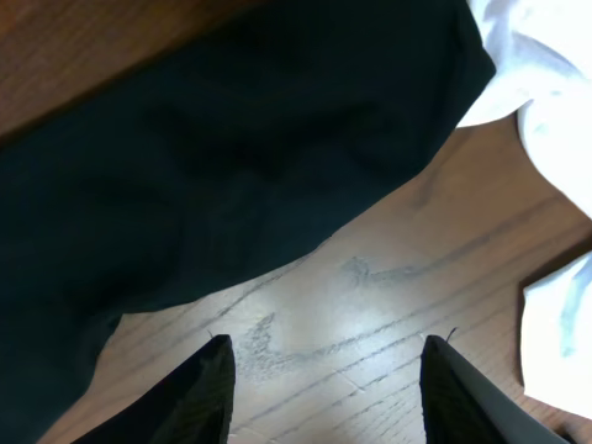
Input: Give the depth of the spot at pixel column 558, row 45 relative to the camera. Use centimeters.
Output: 18.7 centimeters.
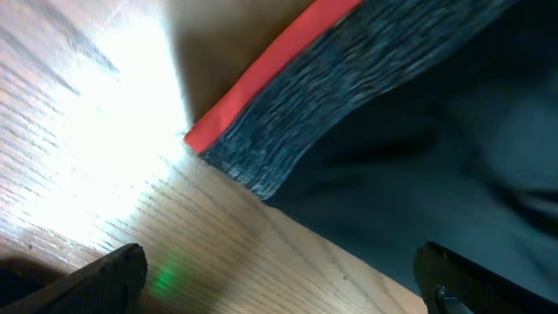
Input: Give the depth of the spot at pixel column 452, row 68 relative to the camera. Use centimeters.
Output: 12.6 centimeters.
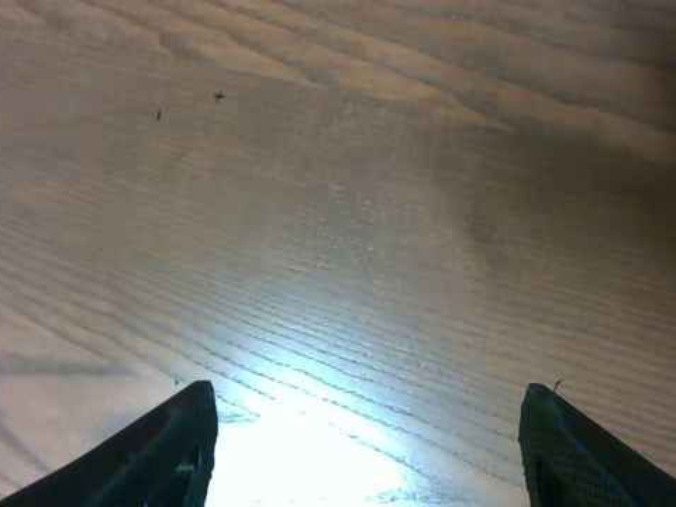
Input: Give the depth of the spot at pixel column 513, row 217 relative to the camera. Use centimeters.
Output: 22.0 centimeters.
